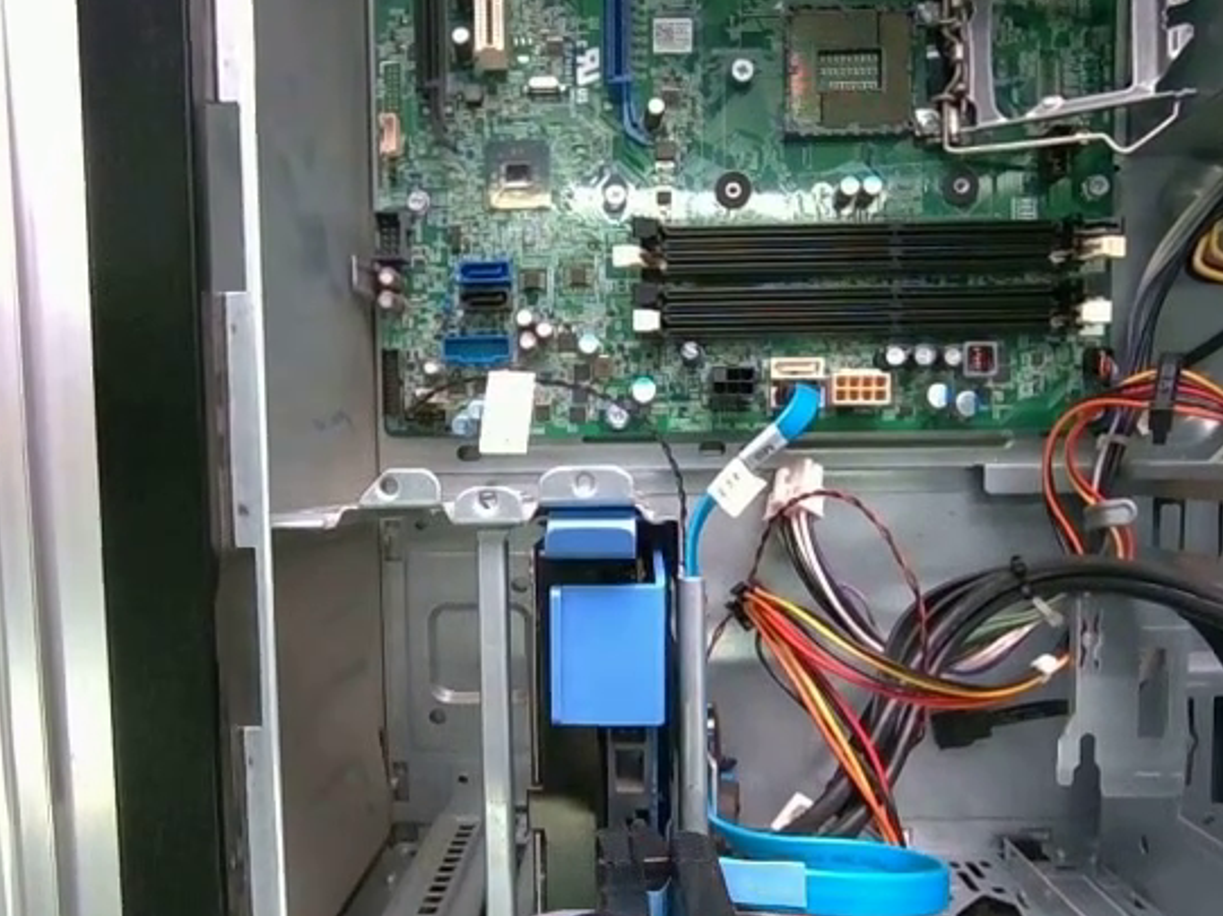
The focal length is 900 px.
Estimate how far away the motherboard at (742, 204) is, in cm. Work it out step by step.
Real span ≈ 24.3 cm
Endpoints: (376, 204), (1111, 204)
Span in the image = 1111 - 376 = 735 px
Distance from the camera = focal length × real span / span in the image = 900 × 24.3 / 735 = 29.8 cm
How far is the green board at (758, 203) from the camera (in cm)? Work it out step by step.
Real span ≈ 24.2 cm
Endpoints: (378, 203), (1111, 203)
Span in the image = 1111 - 378 = 733 px
Distance from the camera = focal length × real span / span in the image = 900 × 24.2 / 733 = 29.7 cm
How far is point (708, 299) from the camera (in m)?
0.294
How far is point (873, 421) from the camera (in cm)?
30.0
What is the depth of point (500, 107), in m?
0.297
